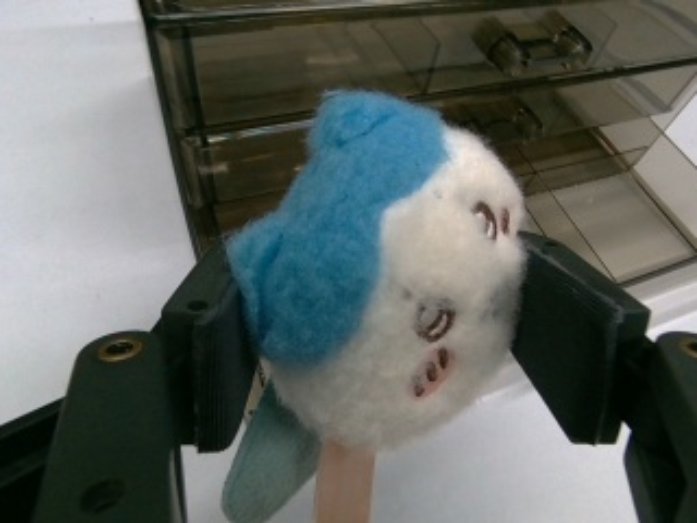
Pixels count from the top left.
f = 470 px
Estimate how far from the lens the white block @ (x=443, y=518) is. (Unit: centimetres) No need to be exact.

No white block visible

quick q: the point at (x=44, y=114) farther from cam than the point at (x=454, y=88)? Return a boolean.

True

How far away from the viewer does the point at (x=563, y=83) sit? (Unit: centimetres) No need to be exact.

18

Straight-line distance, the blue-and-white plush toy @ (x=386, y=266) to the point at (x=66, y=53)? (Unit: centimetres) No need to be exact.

27

